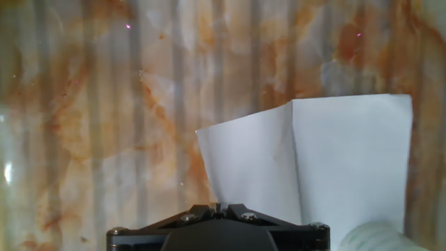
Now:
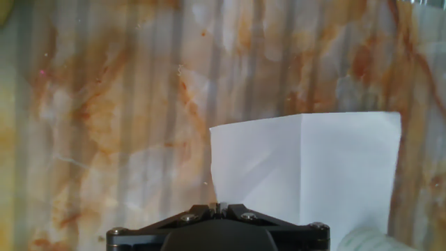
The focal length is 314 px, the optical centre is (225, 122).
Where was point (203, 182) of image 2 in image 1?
[179, 183]
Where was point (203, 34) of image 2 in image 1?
[161, 37]
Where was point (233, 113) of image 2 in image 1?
[203, 112]
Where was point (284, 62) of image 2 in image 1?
[255, 54]
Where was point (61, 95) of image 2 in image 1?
[32, 110]
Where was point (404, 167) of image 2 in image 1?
[419, 155]
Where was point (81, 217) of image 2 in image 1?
[62, 219]
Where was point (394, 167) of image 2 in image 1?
[404, 156]
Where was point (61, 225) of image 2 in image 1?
[45, 228]
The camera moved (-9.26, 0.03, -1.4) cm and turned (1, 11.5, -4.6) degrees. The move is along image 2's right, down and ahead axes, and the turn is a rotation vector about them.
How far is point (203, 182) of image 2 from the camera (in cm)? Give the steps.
In image 1: (179, 183)
Lens distortion: small
Corrected for the turn = (179, 183) rotated by (-1, -11.5, 4.6) degrees = (106, 185)
Disparity in x = 106 − 203 = -97 px
Pixels from centre = 106 − 225 = -119 px
Depth = (focal length × move right − pixels from centre × move ahead) ÷ disparity = (314 × (-9.26) − (-119) × (-1.4)) ÷ (-97) = (-2907.64 − 166.6) ÷ (-97) = -3074.24 ÷ (-97) = 31.7 cm
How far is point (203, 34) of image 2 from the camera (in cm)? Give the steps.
In image 1: (161, 37)
Lens distortion: small
Corrected for the turn = (161, 37) rotated by (-1, -11.5, 4.6) degrees = (100, 30)
Disparity in x = 100 − 203 = -103 px
Pixels from centre = 100 − 225 = -125 px
Depth = (focal length × move right − pixels from centre × move ahead) ÷ disparity = (314 × (-9.26) − (-125) × (-1.4)) ÷ (-103) = (-2907.64 − 175) ÷ (-103) = -3082.64 ÷ (-103) = 29.9 cm
